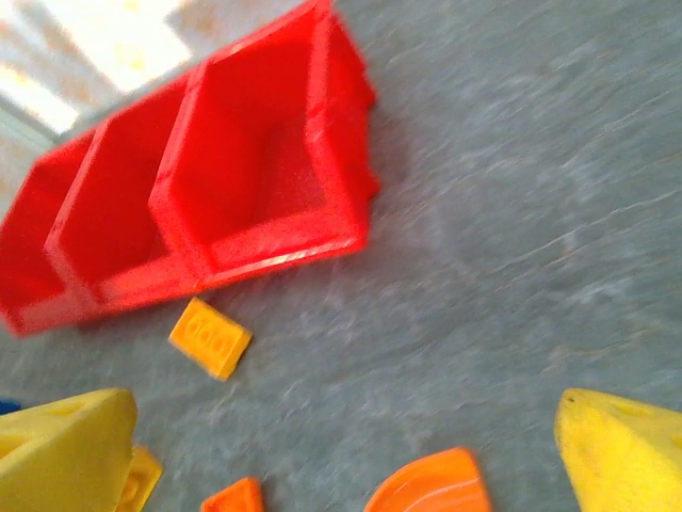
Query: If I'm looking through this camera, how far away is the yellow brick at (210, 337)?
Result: ~28 centimeters
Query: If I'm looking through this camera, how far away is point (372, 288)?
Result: ~25 centimeters
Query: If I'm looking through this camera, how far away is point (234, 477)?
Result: ~23 centimeters
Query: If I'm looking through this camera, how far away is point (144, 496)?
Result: ~26 centimeters
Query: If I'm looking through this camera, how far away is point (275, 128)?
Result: ~37 centimeters
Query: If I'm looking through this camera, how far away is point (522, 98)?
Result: ~26 centimeters
